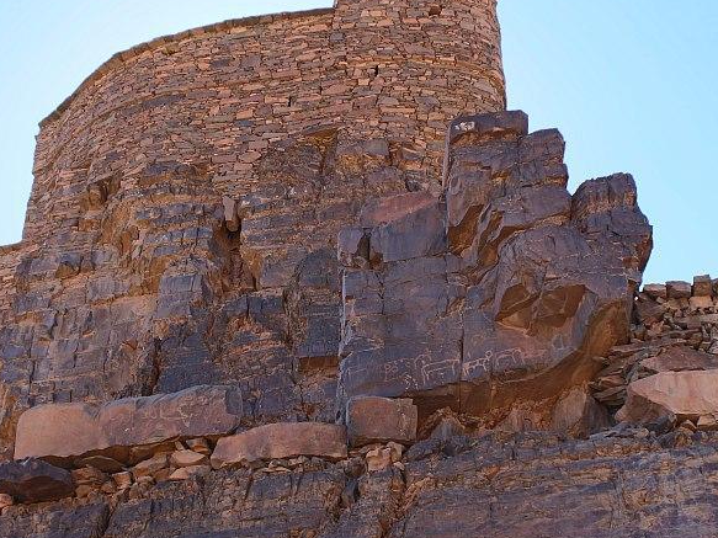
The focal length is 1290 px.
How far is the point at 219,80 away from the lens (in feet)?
52.3

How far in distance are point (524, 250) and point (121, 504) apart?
379 centimetres

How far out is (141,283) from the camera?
45.6ft

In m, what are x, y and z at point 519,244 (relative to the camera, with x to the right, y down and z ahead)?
(1.31, -0.20, 10.63)

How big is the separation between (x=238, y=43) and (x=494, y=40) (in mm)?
3235

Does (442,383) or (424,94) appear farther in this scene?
(424,94)

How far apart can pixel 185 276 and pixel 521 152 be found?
3984 mm

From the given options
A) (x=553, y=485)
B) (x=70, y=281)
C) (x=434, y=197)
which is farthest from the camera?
(x=70, y=281)

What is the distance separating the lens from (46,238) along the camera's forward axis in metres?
15.1

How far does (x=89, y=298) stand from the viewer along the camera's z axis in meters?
14.1

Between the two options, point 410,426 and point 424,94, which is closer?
point 410,426

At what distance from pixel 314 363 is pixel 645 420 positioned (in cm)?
363

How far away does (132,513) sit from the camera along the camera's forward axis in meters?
10.0

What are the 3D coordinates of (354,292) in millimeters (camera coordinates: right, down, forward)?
(-43, 204, 11314)

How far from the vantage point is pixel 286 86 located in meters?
15.6

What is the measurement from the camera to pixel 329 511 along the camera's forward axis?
9.48 meters

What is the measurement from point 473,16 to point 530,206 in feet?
19.5

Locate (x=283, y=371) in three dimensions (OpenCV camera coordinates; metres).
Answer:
(-0.71, 0.97, 12.29)

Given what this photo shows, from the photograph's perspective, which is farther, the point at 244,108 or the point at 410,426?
the point at 244,108

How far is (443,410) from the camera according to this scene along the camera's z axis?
10.5m

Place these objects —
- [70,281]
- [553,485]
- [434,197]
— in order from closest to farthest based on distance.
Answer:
[553,485], [434,197], [70,281]

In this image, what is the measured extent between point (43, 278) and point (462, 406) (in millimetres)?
6140

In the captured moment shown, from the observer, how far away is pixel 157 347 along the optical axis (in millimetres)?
13021
